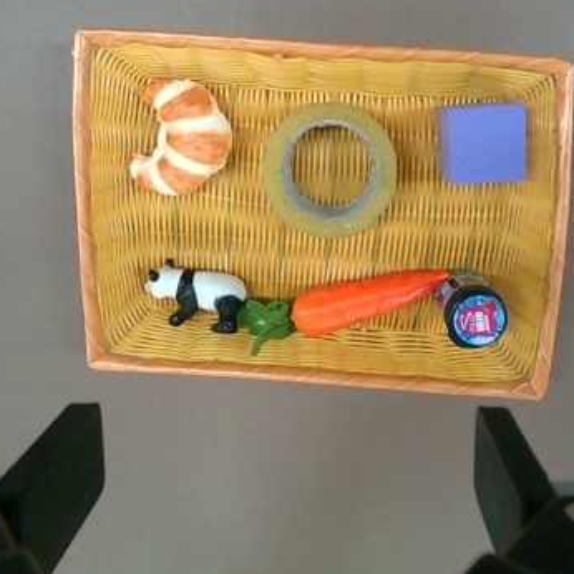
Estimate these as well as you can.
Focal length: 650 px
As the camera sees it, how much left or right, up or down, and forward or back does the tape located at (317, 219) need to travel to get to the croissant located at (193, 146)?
Left: 4.0 inches, then up: 2.3 inches, then back: 0.4 inches.
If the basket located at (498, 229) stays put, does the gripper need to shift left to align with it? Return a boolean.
False
